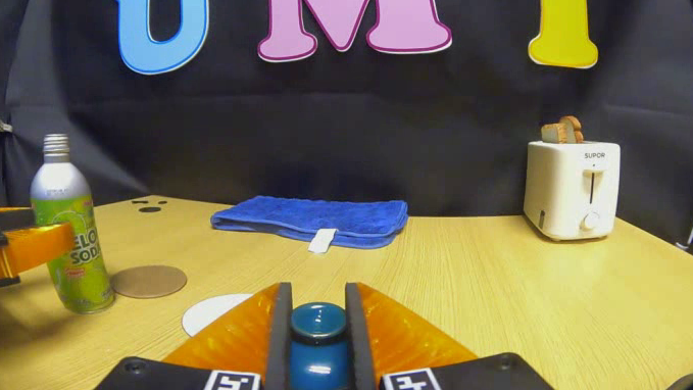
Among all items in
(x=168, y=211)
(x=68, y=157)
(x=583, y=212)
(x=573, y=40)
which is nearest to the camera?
(x=68, y=157)

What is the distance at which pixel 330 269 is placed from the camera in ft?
1.479

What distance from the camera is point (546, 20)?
0.441 meters

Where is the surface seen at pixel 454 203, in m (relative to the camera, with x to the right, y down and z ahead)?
(0.230, 0.026, 0.674)

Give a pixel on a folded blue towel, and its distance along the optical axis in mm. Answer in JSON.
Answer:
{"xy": [314, 221], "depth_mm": 630}

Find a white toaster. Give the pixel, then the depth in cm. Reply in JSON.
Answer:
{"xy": [573, 188], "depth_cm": 39.6}

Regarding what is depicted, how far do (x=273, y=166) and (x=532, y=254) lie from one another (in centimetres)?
56.6

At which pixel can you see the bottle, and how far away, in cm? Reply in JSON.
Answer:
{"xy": [88, 276], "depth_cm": 23.5}

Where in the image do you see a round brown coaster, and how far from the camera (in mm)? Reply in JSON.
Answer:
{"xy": [149, 281], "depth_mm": 356}

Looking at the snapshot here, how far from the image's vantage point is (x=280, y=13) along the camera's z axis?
1.859 ft

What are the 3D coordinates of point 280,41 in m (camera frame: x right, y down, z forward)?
(-0.134, -0.356, 0.594)

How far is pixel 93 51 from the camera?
0.666 meters

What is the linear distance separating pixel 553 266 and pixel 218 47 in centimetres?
78.8

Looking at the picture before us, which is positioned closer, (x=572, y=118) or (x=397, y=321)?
(x=397, y=321)

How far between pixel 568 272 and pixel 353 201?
0.482 metres

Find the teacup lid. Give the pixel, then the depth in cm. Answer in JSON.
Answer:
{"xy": [317, 356], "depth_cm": 10.4}

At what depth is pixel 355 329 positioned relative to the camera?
0.352 ft

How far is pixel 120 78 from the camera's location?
691mm

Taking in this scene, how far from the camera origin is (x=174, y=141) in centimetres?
75.1

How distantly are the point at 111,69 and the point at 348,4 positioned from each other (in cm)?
69.2

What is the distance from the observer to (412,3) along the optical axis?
1.661ft

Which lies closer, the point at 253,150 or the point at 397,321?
the point at 397,321
